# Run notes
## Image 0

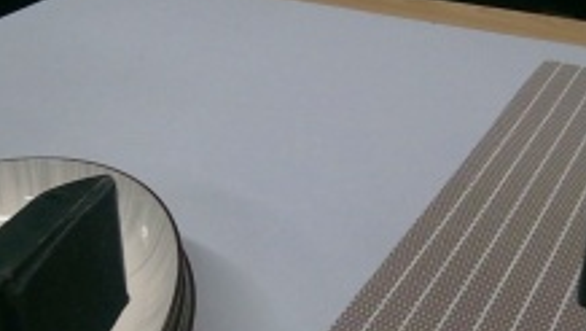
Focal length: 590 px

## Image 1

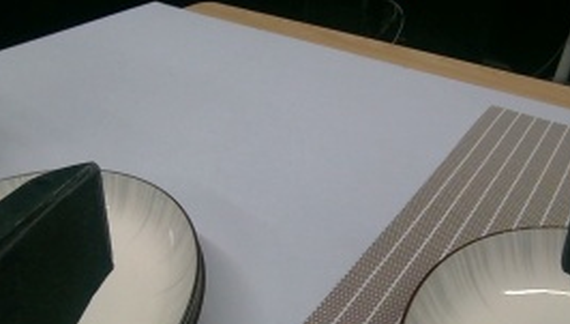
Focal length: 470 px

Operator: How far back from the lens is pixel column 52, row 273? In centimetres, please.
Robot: 7.1 centimeters
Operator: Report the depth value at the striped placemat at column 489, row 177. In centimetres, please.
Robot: 31.6 centimeters
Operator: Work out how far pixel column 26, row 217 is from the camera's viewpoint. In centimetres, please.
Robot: 6.7 centimeters
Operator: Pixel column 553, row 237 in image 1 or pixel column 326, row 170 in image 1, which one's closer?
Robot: pixel column 553, row 237 in image 1
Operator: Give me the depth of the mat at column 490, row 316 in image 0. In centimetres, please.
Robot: 22.9 centimeters
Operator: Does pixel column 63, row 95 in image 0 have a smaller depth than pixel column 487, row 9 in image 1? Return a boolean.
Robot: true
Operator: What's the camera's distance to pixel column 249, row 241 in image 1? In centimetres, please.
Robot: 27.6 centimeters
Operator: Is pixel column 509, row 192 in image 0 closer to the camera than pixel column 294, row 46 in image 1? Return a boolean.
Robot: true
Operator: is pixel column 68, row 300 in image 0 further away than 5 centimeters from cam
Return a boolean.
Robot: true
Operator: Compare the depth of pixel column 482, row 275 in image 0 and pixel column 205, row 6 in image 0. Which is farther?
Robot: pixel column 205, row 6 in image 0
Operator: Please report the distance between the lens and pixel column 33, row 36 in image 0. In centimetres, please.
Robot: 53.6 centimeters
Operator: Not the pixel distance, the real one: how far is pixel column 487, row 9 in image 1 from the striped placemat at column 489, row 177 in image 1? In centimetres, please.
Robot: 142.7 centimeters
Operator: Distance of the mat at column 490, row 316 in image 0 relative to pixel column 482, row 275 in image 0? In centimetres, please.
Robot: 2.2 centimeters
